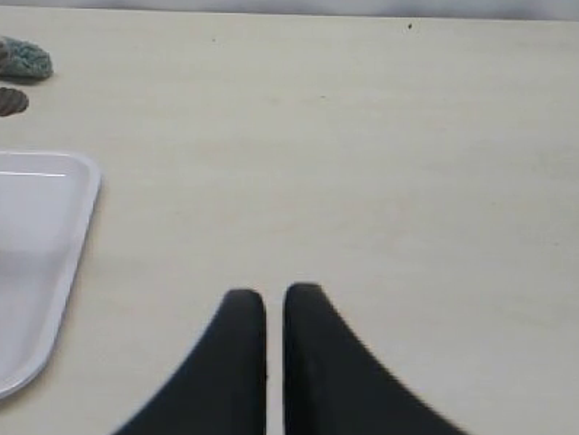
> What's the camera's distance to the spot at column 293, row 425?
10.6 cm
> Out of the spot at column 371, row 432 and the spot at column 373, row 335, which one is the farther away?
the spot at column 373, row 335
> What's the z-distance of the spot at column 360, row 355 from the camera?
9.4 cm
> Tell me the distance between the camera and the spot at column 6, row 374.
35.1 cm
> Measure the straight-line distance from the spot at column 360, row 355 to the spot at column 339, row 210.
37.7 cm
> what depth is the spot at column 506, row 304 at
41.2 cm
> how far apart the spot at column 371, row 432 and the spot at column 293, row 425
3.4 cm
